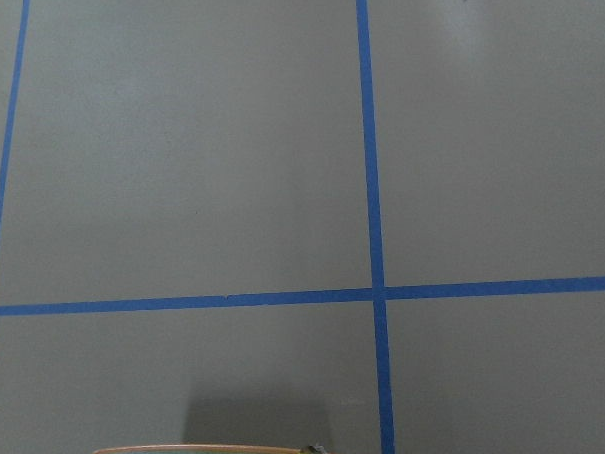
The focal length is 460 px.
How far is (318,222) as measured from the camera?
395 mm

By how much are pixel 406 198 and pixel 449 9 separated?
172 mm

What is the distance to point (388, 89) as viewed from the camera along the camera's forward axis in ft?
1.315

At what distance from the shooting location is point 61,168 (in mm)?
488

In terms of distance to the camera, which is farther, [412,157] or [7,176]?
[7,176]

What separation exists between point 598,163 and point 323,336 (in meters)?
0.247

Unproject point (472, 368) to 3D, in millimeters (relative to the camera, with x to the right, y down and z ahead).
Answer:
(125, 104, 339)

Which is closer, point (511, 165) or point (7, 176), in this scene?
point (511, 165)

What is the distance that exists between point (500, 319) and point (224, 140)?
0.927ft

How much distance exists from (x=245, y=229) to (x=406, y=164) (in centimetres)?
15.0

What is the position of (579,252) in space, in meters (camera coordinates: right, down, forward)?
(0.201, 0.019, 0.334)

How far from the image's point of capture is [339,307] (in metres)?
0.376

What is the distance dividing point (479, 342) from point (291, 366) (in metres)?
0.147

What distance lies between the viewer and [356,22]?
423mm

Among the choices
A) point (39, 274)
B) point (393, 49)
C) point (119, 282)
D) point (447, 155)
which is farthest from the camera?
point (39, 274)

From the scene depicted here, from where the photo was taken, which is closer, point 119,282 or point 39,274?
point 119,282

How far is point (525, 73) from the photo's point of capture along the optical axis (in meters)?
0.370

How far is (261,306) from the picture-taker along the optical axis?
39.5 centimetres

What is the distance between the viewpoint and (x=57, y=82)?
1.686 ft

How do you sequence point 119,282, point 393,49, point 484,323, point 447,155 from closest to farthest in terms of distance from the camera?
1. point 484,323
2. point 447,155
3. point 393,49
4. point 119,282

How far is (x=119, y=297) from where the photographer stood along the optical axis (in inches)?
17.19

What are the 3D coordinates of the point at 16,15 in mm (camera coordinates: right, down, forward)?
(-343, -254, 556)

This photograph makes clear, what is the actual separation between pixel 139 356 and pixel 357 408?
0.655ft
